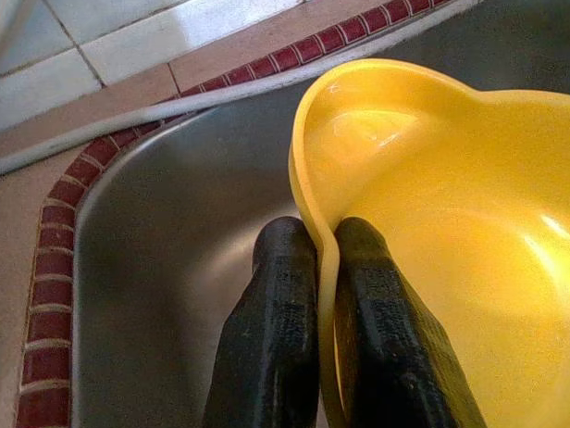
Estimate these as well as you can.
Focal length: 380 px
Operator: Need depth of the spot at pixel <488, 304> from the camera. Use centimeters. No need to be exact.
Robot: ~12 cm
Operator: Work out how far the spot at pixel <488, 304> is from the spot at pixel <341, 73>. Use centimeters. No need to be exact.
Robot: ~9 cm
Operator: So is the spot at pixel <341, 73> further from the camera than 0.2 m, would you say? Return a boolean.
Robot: false
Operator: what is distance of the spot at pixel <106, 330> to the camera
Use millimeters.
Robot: ~190 mm
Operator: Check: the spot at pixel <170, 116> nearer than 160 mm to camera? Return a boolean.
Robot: false
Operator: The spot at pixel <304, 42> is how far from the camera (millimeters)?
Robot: ~276 mm
